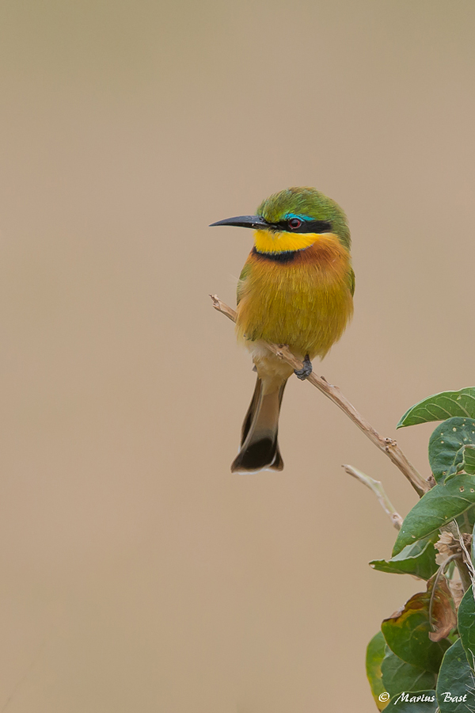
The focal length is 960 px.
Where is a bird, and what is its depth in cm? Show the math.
Position in the image: (289, 305)
Endpoints: (256, 471), (310, 188)
Size in the image = √((310 - 256)² + (471 - 188)²) = 288 px
Actual size ≈ 14.3 cm
Depth = focal length · actual size / size in the image = 960 · 14.3 / 288 = 47.7 cm
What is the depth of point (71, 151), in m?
0.640
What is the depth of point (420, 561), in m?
0.313
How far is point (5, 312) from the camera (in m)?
0.614
